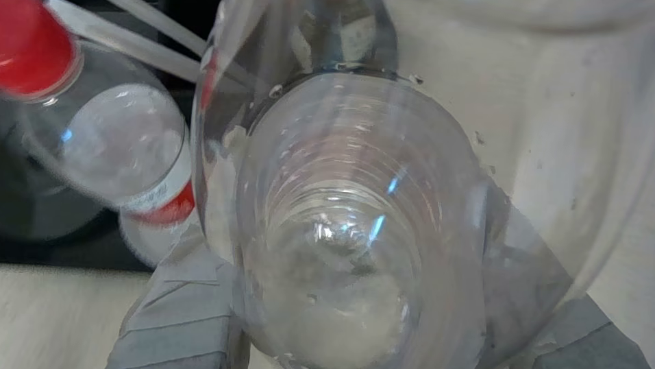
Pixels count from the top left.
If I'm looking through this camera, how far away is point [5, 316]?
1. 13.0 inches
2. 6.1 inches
1
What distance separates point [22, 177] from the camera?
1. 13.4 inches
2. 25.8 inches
1
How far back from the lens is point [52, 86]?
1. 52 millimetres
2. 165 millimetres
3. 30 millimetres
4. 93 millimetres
2
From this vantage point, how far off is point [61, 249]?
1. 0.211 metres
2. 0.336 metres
2
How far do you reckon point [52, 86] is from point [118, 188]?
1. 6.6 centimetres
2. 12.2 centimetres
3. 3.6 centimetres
1
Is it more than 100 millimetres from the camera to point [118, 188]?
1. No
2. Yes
2
